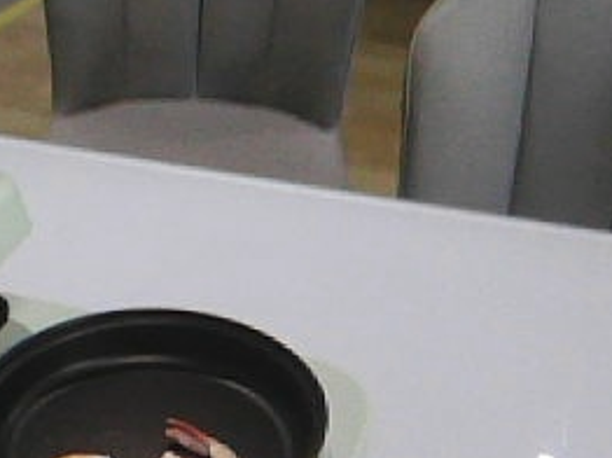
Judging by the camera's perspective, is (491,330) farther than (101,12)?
No

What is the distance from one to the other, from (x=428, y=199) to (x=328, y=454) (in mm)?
765

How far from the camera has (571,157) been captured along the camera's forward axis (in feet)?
4.275

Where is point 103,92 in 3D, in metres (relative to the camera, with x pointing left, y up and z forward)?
(0.309, 0.209, 1.759)

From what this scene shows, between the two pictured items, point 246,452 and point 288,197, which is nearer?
point 246,452

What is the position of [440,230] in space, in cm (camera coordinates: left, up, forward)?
(-9.7, -0.2, 85.3)

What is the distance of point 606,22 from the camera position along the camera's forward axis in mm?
1264

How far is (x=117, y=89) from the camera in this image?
177.6 centimetres

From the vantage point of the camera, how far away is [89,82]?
1.731m

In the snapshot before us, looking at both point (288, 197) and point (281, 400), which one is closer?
point (281, 400)

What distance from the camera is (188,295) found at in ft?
2.466

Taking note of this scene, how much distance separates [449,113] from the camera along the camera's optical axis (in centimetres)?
124.6

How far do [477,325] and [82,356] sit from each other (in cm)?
28.2

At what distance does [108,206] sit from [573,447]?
387 millimetres

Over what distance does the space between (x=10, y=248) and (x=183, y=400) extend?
0.115 metres

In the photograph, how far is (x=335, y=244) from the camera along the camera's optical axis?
825 millimetres

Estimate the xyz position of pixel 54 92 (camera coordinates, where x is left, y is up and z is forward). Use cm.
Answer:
(38.1, 20.8, 174.1)

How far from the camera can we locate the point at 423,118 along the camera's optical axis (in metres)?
1.244

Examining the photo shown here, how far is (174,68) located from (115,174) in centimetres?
92.0

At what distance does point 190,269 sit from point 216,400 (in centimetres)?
23.1

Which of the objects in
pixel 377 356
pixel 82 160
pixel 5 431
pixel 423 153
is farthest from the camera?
pixel 423 153

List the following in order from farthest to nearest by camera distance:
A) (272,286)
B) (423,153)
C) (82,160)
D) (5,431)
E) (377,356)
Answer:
(423,153) > (82,160) > (272,286) > (377,356) > (5,431)

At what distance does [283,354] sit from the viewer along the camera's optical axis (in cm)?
56.0
